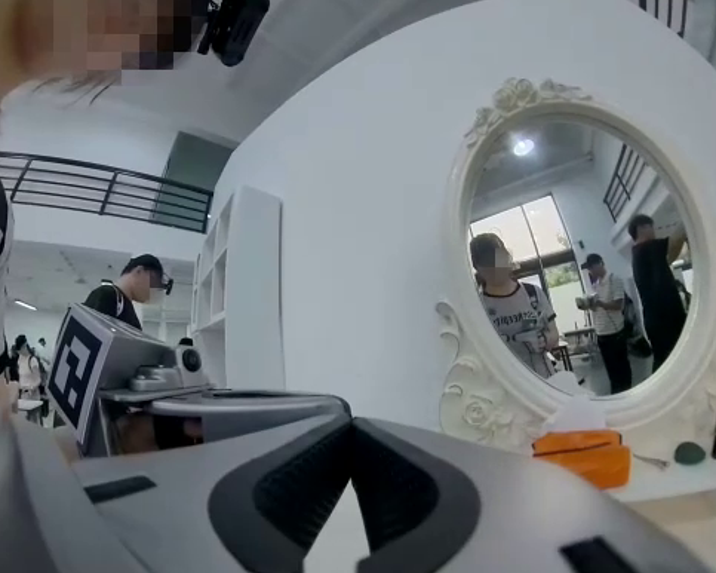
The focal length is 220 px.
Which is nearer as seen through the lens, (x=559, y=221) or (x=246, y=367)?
(x=559, y=221)

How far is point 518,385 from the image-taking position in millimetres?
317

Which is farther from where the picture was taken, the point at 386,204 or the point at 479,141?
the point at 386,204

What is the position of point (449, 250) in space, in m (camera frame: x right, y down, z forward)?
(0.191, -0.077, 0.446)

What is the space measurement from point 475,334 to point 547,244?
0.230 m

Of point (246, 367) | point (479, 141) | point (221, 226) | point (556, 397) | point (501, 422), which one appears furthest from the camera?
point (221, 226)

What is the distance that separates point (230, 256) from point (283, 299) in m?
0.295

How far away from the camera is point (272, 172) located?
1.349 meters

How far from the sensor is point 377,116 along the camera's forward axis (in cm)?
72.0

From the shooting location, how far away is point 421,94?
1.919 ft

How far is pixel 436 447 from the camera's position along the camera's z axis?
7.2 centimetres

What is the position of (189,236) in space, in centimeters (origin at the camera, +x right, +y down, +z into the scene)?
(-247.5, -75.7, 280.9)

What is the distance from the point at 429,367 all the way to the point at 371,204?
496 mm

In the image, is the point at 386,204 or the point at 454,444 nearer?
the point at 454,444

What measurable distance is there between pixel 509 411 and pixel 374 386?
13.23 inches

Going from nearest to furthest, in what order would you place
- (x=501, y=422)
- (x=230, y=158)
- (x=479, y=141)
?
(x=501, y=422)
(x=479, y=141)
(x=230, y=158)

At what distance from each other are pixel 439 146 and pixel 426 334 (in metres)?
0.483

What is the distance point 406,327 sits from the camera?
52.3cm

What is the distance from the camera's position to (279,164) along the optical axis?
50.84 inches

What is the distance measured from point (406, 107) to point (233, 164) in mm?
2663

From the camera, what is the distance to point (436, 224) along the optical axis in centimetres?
50.4

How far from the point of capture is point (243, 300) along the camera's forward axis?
862mm

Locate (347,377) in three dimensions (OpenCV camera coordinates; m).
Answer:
(-0.031, 0.272, 0.636)
